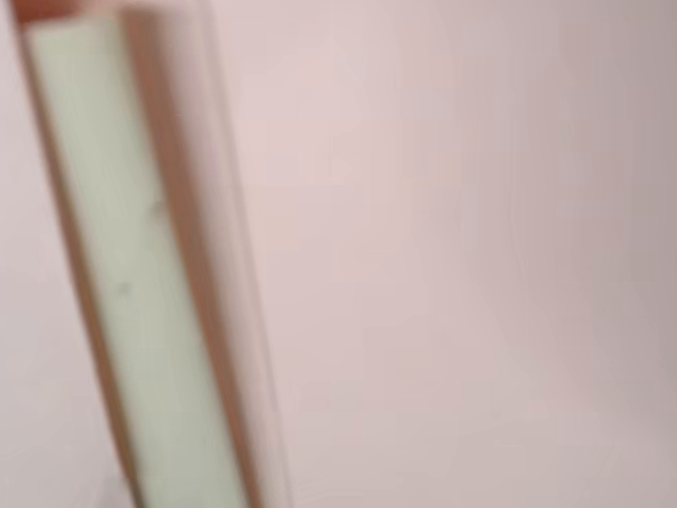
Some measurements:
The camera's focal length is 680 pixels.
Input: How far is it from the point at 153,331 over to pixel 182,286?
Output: 0.6 centimetres
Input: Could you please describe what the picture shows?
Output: The picture is a blurred view of a slanted, pale green panel with brown edges at the left, against a plain pinkish-grey background.
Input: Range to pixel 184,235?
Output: 5.1 centimetres
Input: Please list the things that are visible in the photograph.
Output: A pale green panel with brown edges; a plain pinkish surface
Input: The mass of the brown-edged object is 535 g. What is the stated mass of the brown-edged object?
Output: 535 g
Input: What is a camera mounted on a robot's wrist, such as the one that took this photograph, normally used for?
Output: It is normally used to let the robot see the objects it is approaching or handling.
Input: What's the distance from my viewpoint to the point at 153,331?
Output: 5.8 centimetres
